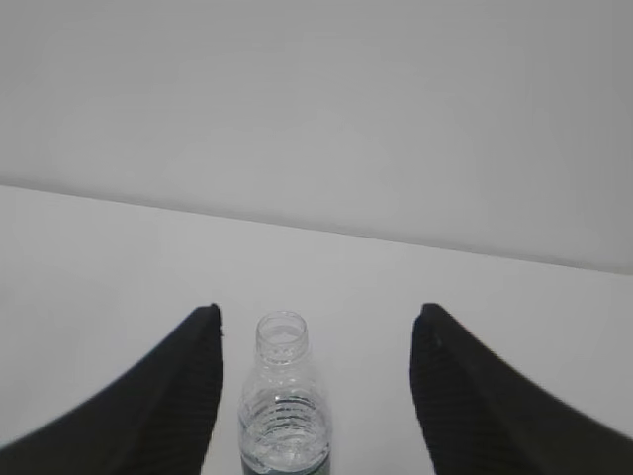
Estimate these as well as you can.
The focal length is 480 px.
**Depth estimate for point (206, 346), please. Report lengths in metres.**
0.106 metres

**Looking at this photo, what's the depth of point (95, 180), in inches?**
27.7 inches

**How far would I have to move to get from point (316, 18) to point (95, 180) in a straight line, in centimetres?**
40.8 centimetres

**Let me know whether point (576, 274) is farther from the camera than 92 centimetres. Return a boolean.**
False

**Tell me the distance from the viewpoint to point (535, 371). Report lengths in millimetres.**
464 millimetres

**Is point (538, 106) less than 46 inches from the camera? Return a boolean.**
True

